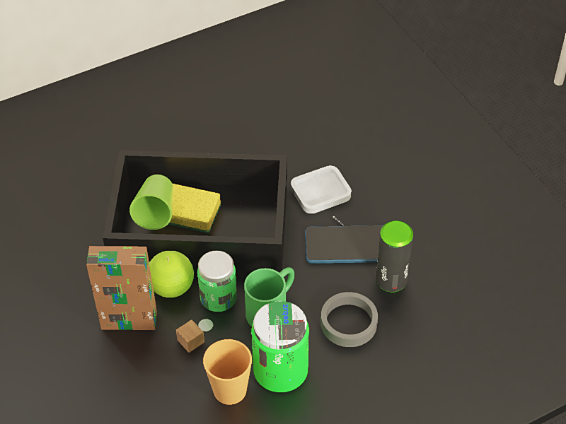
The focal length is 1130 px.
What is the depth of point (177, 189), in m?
2.016
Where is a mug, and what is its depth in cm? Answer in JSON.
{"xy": [265, 289], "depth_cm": 188.3}
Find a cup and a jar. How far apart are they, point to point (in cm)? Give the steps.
Cup: at (228, 366), depth ≈ 179.0 cm
Jar: at (280, 346), depth ≈ 169.1 cm
Gap across the image ≈ 9.3 cm
Depth gap = 179.0 - 169.1 = 9.9 cm
Straight-line distance = sqrt(gap across the image^2 + depth gap^2) = sqrt(9.3^2 + 9.9^2) = 13.6 cm
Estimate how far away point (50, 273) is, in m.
1.944
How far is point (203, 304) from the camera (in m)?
1.888
